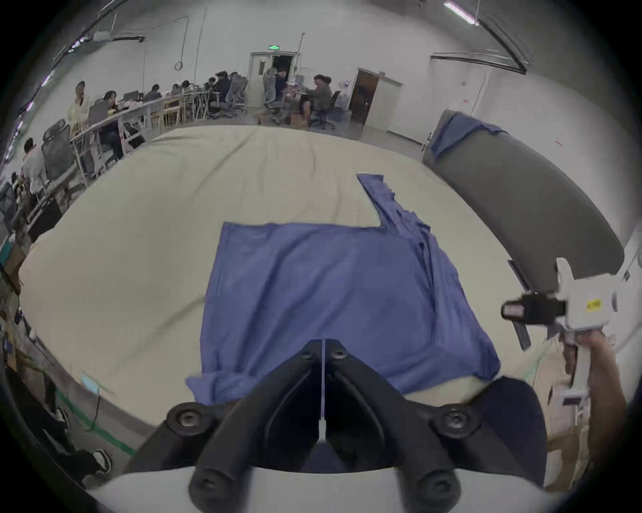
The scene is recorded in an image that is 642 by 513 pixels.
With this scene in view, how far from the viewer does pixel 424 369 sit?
9.74 inches

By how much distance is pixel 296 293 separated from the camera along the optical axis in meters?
0.299

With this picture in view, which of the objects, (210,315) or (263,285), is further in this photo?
(263,285)

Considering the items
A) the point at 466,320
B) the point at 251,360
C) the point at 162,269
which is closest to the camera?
the point at 251,360

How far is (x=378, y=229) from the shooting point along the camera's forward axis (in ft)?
1.540

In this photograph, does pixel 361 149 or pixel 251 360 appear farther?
pixel 361 149

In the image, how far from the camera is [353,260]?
374 mm

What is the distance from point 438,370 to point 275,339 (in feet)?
0.904

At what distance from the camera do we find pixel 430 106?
5019 mm

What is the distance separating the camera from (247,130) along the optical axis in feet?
3.003

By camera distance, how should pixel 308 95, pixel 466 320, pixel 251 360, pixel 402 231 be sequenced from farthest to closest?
pixel 308 95 → pixel 402 231 → pixel 466 320 → pixel 251 360

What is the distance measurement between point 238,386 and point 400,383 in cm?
22.6

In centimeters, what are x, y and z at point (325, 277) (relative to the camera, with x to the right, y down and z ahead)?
(0.7, 3.7, 33.3)

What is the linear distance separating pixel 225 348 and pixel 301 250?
0.219 meters

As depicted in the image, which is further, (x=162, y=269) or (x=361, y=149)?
(x=361, y=149)

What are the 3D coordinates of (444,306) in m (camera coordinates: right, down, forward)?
(0.258, 0.103, 0.335)

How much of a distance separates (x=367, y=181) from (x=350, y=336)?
1.879ft

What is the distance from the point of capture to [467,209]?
2.665 feet

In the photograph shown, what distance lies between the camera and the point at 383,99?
5014 mm

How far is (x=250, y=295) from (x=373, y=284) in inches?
8.58

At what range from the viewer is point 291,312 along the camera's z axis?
0.275 metres

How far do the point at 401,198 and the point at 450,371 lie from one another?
0.582 m

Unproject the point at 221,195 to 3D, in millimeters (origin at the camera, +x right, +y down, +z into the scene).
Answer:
(-262, -162, 440)
